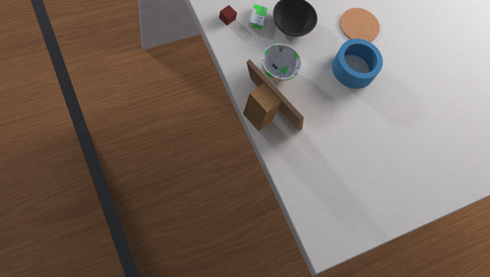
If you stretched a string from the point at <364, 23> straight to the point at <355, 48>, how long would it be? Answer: approximately 3.9 inches
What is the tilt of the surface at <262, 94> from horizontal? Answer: approximately 0°
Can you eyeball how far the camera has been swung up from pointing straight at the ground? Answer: approximately 24°
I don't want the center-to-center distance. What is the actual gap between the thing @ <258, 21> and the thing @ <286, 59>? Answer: approximately 2.9 inches
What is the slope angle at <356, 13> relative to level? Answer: approximately 0°
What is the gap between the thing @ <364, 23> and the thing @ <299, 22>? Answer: approximately 2.9 inches
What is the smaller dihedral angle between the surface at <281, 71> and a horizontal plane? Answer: approximately 0°
